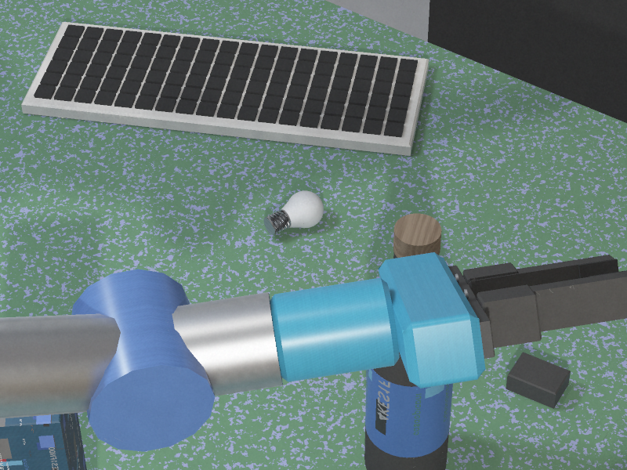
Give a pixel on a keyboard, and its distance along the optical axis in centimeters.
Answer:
[230,88], 145.6 centimeters

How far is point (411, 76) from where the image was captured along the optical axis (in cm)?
146.7

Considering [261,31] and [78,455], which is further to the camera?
[261,31]

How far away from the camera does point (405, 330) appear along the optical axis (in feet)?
2.46

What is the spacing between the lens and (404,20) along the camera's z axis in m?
2.75

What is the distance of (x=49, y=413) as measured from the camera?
78.2 cm

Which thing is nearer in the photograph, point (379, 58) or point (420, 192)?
point (420, 192)

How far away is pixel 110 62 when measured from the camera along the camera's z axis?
149.1cm

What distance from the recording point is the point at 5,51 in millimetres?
1528

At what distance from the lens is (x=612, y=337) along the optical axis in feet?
4.10

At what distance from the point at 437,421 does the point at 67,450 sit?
0.893 ft

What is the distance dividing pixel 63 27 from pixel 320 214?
0.37 meters

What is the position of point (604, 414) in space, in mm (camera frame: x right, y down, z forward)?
(219, 135, 1192)

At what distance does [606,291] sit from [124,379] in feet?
0.80

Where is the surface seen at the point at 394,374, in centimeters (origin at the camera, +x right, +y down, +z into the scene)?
(5.4, 9.3, 105.7)

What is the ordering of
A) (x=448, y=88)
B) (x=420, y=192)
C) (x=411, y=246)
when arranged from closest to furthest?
(x=411, y=246)
(x=420, y=192)
(x=448, y=88)

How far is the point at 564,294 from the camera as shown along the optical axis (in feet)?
2.60
